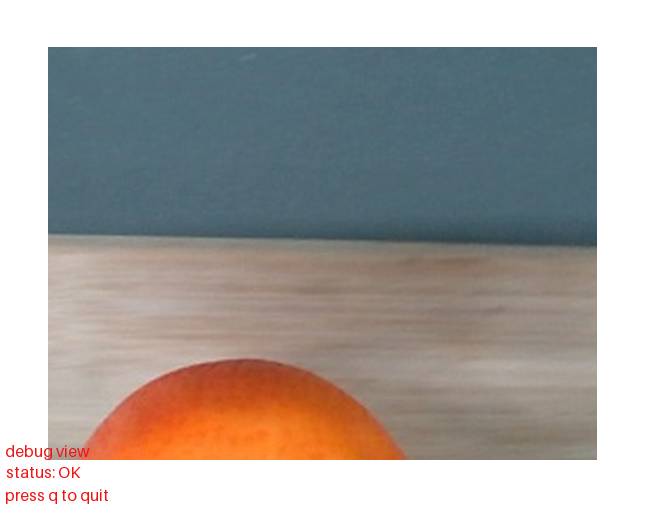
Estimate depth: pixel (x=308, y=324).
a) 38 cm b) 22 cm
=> b
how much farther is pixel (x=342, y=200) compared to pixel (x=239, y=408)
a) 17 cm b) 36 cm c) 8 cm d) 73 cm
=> c
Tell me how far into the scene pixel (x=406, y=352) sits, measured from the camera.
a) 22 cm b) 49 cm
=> a
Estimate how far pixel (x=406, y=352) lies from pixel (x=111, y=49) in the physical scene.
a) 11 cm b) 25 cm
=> a
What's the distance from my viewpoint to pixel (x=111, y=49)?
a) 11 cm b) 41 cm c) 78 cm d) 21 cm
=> d
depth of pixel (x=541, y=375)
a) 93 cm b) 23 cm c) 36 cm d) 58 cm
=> b
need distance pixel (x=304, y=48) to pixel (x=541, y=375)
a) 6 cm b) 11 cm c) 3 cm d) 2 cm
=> b
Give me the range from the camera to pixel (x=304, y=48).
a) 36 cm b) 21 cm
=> b
